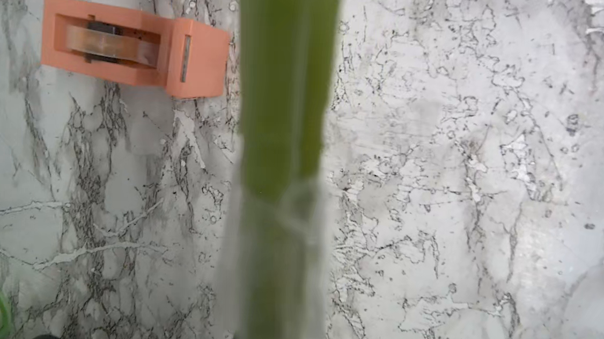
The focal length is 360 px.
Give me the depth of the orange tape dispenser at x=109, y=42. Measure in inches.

It's roughly 8.6 inches from the lens.

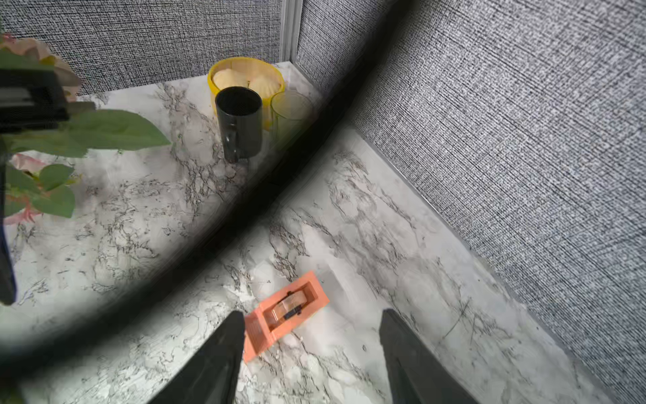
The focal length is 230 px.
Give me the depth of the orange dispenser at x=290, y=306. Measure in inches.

It's roughly 10.6 inches from the lens.

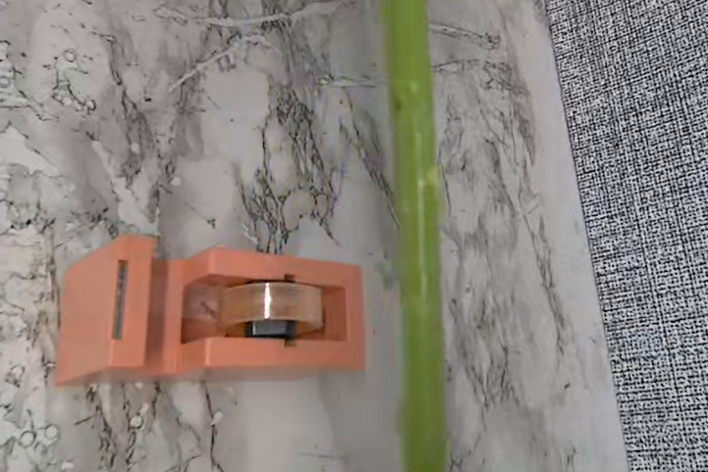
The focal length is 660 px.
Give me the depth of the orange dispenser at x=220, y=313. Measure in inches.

It's roughly 10.5 inches from the lens.

